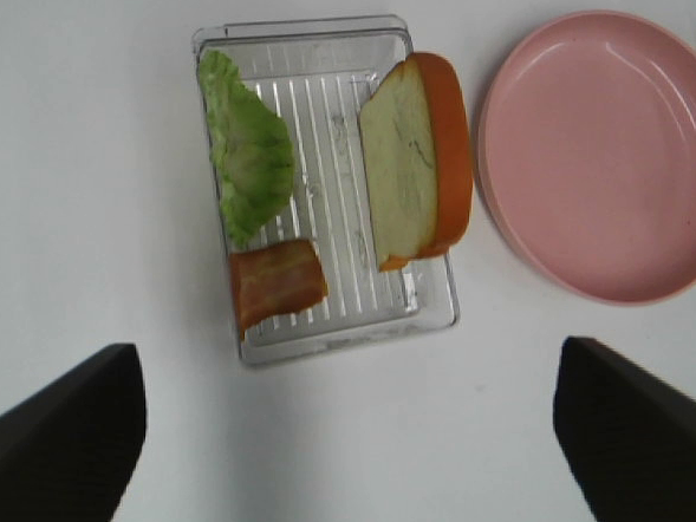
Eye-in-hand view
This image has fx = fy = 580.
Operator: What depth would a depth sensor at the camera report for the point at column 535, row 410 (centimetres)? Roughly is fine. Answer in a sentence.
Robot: The estimated depth of the point at column 535, row 410 from the camera is 41 cm.
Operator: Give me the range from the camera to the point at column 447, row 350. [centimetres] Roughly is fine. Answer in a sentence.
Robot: The estimated depth of the point at column 447, row 350 from the camera is 40 cm.
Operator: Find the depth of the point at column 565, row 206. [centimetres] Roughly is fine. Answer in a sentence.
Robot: The point at column 565, row 206 lies at roughly 43 cm from the camera.
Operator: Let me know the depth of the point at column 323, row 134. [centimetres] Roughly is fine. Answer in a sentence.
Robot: In camera coordinates, the point at column 323, row 134 has a depth of 39 cm.
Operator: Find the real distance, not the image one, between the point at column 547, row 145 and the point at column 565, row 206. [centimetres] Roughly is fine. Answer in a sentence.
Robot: The distance from the point at column 547, row 145 to the point at column 565, row 206 is 5 cm.
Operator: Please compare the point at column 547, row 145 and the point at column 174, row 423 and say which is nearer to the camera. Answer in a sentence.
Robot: Checking the point at column 547, row 145 against the point at column 174, row 423, the one with less depth is the point at column 174, row 423.
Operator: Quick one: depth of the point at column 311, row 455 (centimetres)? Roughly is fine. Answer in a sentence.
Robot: The point at column 311, row 455 lies at roughly 38 cm from the camera.
